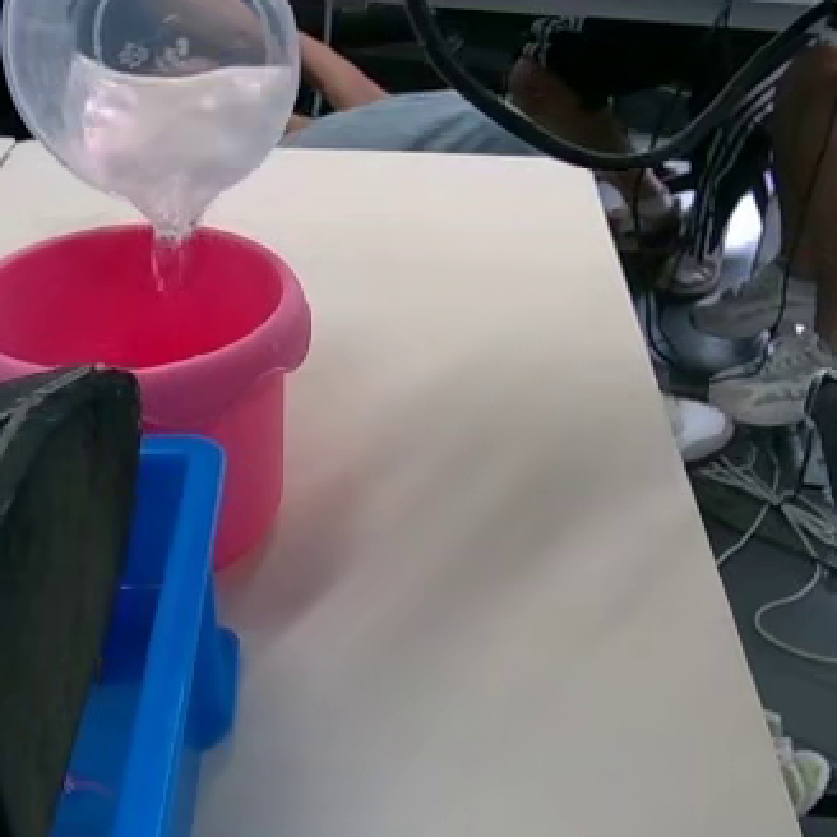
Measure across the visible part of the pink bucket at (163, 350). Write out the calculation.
Real size ~ 10.8 cm
Endpoints: (20, 251), (281, 433)
Apparent size = sqrt((281 - 20)**2 + (433 - 251)**2) = 318 px
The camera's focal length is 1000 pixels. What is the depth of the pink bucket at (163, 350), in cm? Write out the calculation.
Distance = focal length * real size / apparent size = 1000 * 10.8 / 318 = 34.0 cm
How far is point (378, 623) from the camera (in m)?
0.335
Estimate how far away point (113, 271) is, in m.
0.363
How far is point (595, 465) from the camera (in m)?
0.408
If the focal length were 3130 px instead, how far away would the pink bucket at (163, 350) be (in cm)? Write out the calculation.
Distance = focal length * real size / apparent size = 3130 * 10.8 / 318 = 106.3 cm
